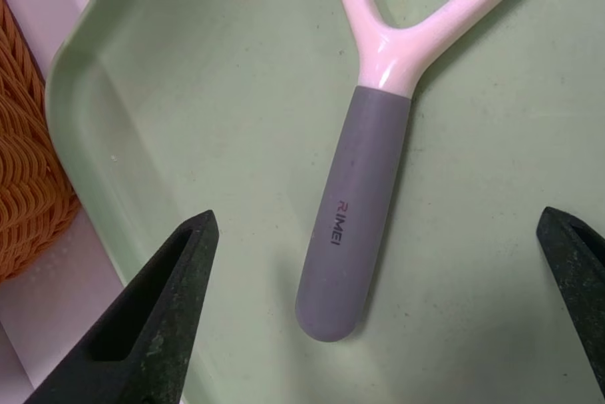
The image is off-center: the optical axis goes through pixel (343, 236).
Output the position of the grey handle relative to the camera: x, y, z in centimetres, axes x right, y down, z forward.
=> (-0.2, 1.2, 13.5)
